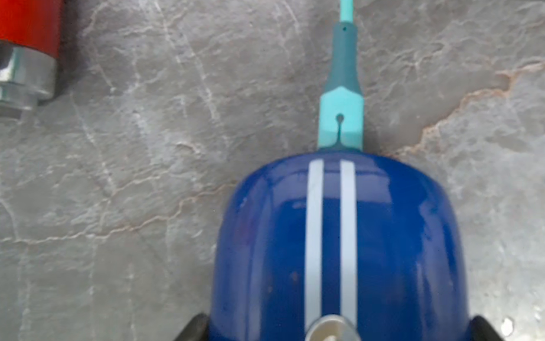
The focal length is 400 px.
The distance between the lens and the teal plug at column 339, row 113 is 96 mm.
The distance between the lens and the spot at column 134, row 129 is 126 mm.
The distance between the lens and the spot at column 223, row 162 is 121 mm.
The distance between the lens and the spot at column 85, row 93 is 128 mm.
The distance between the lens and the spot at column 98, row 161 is 128 mm.
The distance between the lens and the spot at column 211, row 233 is 122 mm.
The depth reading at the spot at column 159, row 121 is 124 mm.
